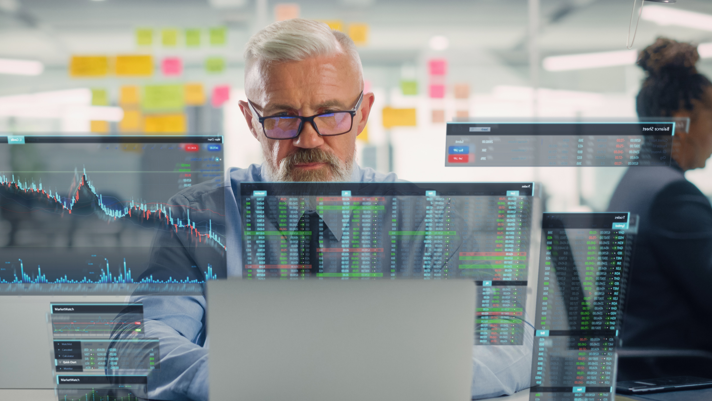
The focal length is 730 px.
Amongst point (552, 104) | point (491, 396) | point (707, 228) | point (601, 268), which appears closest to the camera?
point (601, 268)

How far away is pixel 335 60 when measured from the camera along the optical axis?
1.70m

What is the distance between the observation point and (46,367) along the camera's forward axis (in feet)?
10.8

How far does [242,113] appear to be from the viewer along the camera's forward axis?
1904mm

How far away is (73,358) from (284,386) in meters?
0.34

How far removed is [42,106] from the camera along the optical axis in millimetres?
3476

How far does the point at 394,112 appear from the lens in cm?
360

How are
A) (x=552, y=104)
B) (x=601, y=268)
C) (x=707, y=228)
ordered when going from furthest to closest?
(x=552, y=104) → (x=707, y=228) → (x=601, y=268)

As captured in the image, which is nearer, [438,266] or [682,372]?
[438,266]

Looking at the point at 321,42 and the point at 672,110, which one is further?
the point at 672,110

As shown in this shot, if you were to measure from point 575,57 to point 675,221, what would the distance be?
1.69 metres

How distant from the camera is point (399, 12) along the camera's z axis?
3.67 metres

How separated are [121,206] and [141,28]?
256cm

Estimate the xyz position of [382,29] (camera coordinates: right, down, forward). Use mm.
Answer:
(129, -852, 3648)

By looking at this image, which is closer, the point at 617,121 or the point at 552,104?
the point at 617,121

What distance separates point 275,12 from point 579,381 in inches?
111

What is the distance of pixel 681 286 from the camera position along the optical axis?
220 centimetres

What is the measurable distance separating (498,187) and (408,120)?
2.50 metres

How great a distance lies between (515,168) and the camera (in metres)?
1.22

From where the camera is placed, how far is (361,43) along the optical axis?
3646 mm

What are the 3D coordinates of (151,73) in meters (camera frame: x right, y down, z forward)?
(-1.00, -0.62, 3.50)

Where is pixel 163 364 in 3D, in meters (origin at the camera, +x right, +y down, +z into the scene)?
(-0.33, 0.28, 1.25)

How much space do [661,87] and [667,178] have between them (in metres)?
0.36
